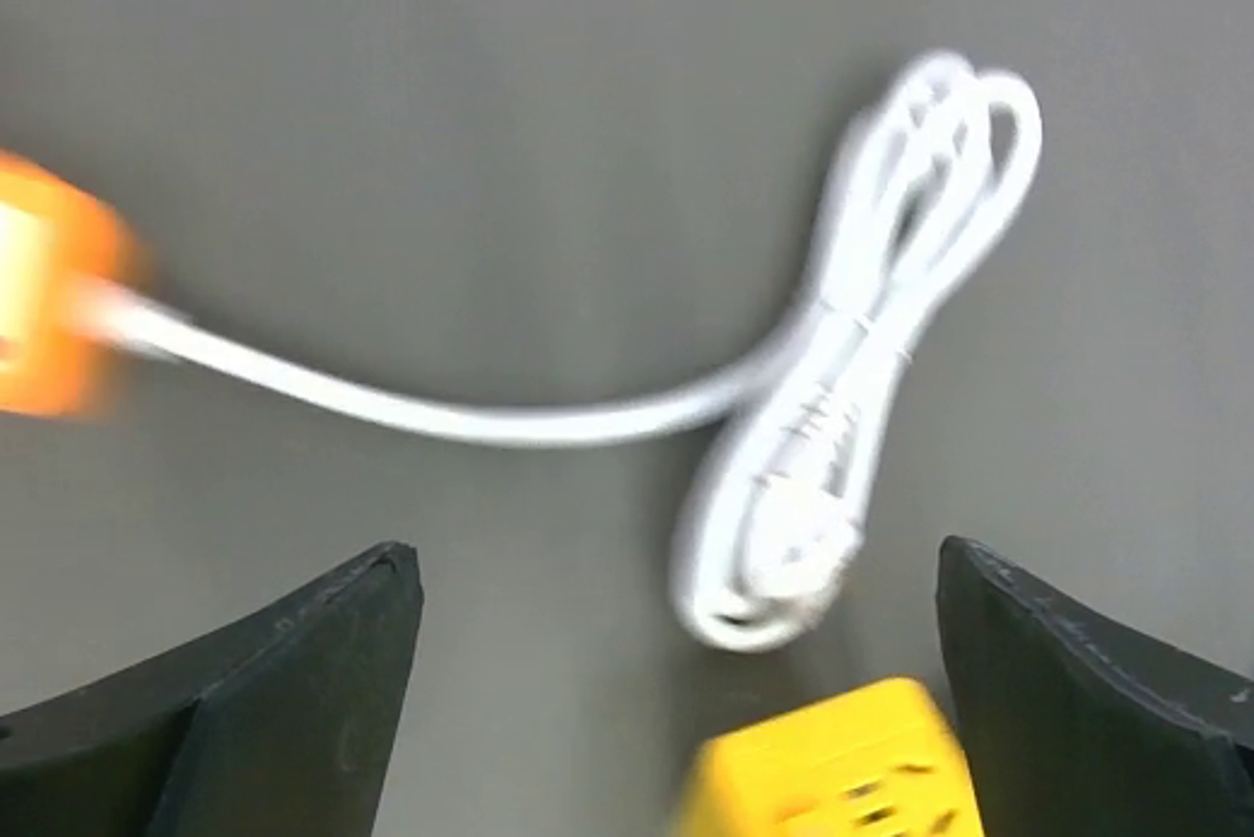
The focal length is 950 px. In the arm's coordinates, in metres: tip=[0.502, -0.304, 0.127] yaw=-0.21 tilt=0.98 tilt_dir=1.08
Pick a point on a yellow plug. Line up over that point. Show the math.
Yellow plug: pixel (830, 833)
Going straight down, the gripper lands at: (524, 535)
Offset right in the picture ≈ 0.054 m
Offset up in the picture ≈ -0.063 m
Picture right, in the arm's axes = (cos(yaw), sin(yaw)) = (cos(-0.21), sin(-0.21)) = (0.978, -0.208)
Picture up, in the arm's axes = (-sin(yaw), cos(yaw)) = (0.208, 0.978)
Move = offset right × picture right + offset up × picture up = 0.054 × (0.978, -0.208) + (-0.063) × (0.208, 0.978) = (0.040, -0.073) m
Target = tip + move = (0.502, -0.304) + (0.040, -0.073) = (0.542, -0.377) m
Distance to move = √(0.040² + (-0.073)²) = 0.083 m
Lined up to begin with (within 0.02 m)? 0.083 ≥ 0.02, so no
